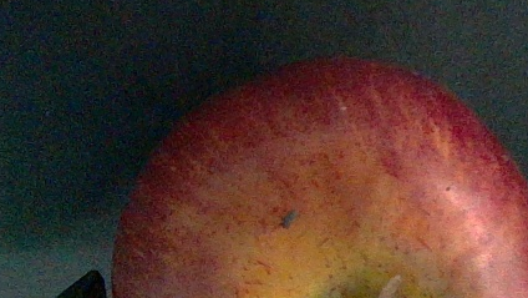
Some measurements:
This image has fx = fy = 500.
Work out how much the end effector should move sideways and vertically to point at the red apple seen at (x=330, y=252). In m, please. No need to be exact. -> right: 0.00 metres; up: 0.03 metres
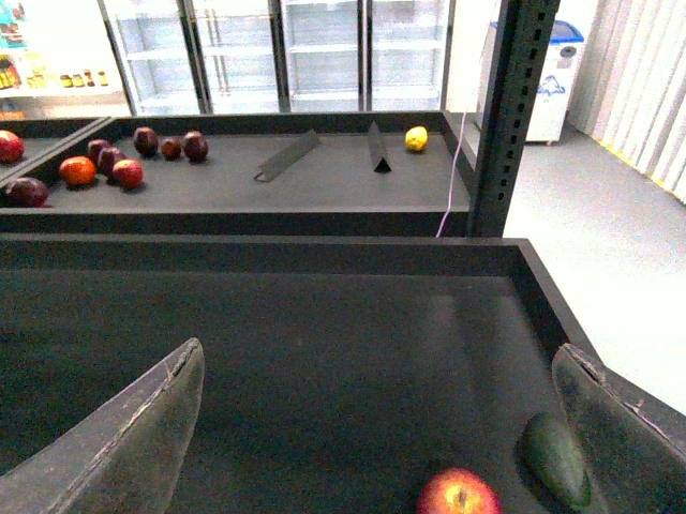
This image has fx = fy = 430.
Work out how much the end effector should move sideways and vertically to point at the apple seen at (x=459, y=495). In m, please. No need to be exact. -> right: 0.10 metres; down: 0.33 metres
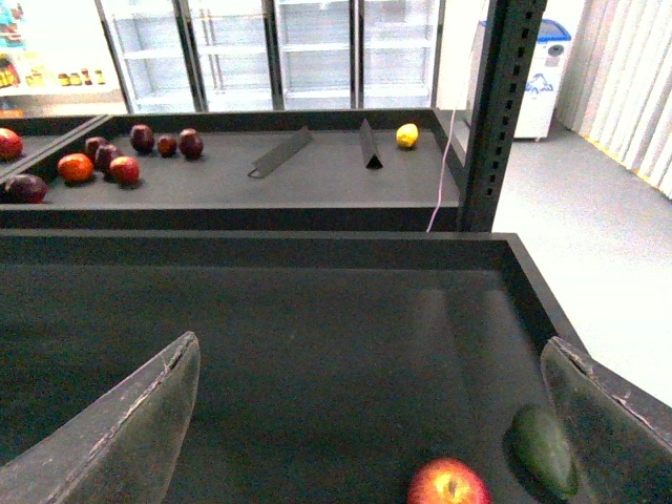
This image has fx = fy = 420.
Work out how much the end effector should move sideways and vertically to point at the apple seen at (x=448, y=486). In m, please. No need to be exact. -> right: 0.10 metres; down: 0.33 metres
